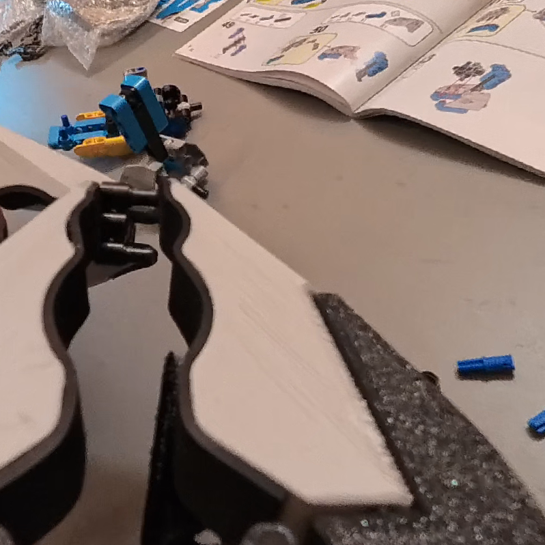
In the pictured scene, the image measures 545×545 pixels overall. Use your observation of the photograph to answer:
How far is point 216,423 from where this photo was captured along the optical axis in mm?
74

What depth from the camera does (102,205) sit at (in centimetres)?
14.5

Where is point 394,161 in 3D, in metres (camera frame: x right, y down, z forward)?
(0.053, -0.054, 0.284)

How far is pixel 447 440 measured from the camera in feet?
0.260

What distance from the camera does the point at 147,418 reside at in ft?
0.738

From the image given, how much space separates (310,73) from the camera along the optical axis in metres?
0.317

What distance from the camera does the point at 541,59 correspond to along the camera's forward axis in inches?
11.20

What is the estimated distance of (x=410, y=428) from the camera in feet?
0.261

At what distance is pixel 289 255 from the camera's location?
0.263m

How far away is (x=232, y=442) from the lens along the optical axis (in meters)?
0.072
